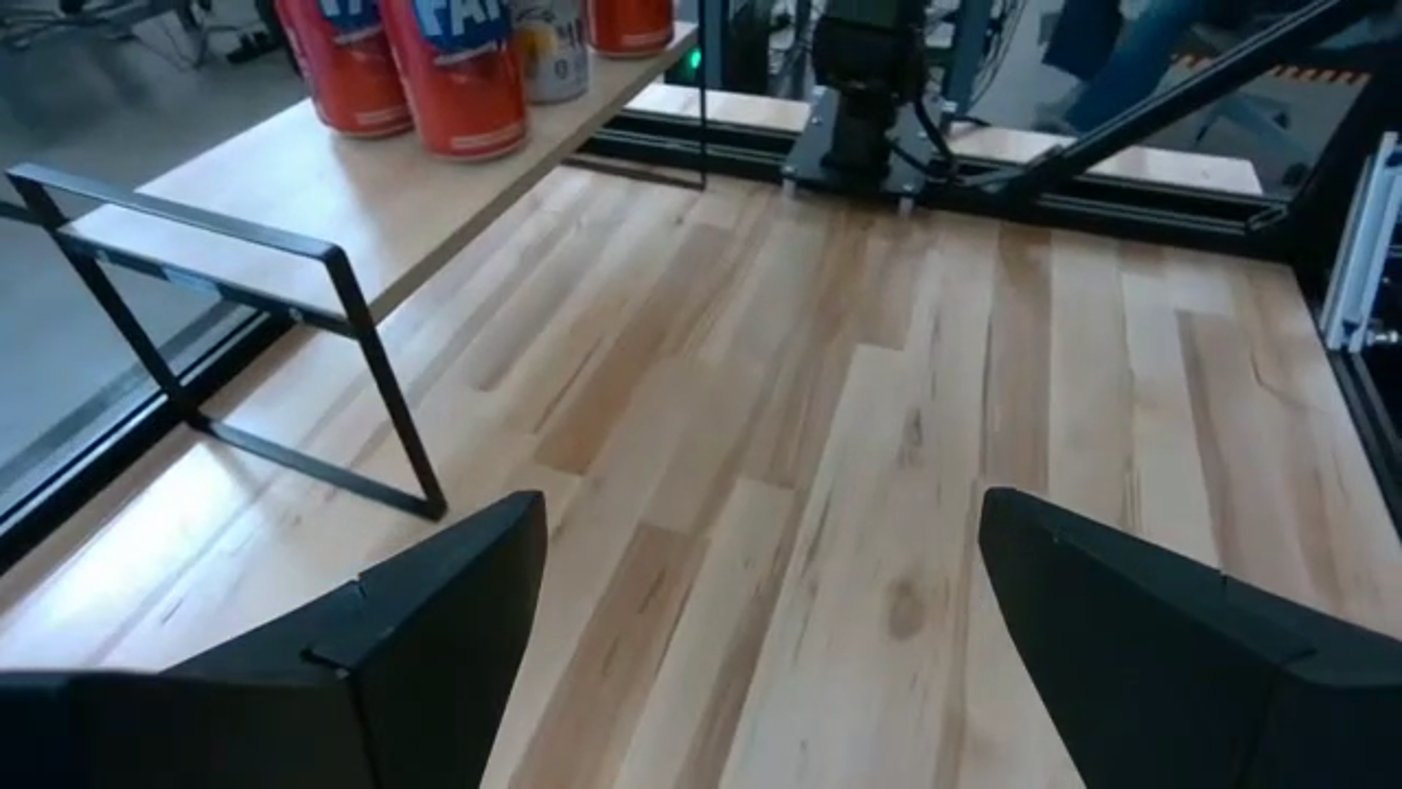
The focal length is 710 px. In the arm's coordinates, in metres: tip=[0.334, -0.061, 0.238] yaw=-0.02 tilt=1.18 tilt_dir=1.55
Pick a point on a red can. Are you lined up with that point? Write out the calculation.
Red can: at (454, 119)
Spot straight below the gripper: below the image
Gap right in the image ~ -0.146 m
Gap up in the image ~ 0.318 m
Image right, in the arm's axes = (cos(yaw), sin(yaw)) = (cos(-0.02), sin(-0.02)) = (1.000, -0.020)
Image up, in the arm's axes = (-sin(yaw), cos(yaw)) = (0.020, 1.000)
Move = gap right * image right + gap up * image up = -0.146 * (1.000, -0.020) + 0.318 * (0.020, 1.000) = (-0.140, 0.321) m
Goal = tip + move = (0.334, -0.061) + (-0.140, 0.321) = (0.194, 0.260) m
Distance to move = sqrt((-0.140)**2 + 0.321**2) = 0.350 m
Lined up (within 0.02 m)? 0.350 >= 0.02, so no
